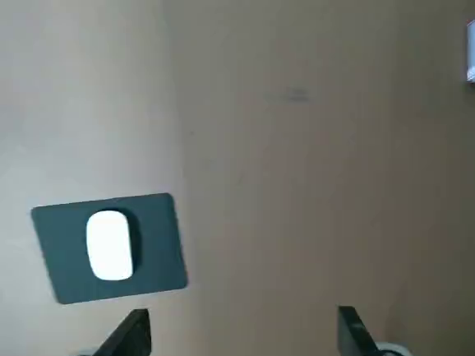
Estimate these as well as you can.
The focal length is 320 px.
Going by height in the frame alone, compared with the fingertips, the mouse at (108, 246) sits higher.
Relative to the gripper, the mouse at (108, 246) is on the left.
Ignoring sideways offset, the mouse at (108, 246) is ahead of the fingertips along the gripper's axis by 12.5 in.
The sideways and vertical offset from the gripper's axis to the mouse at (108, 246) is 8.9 in left and 2.1 in down.
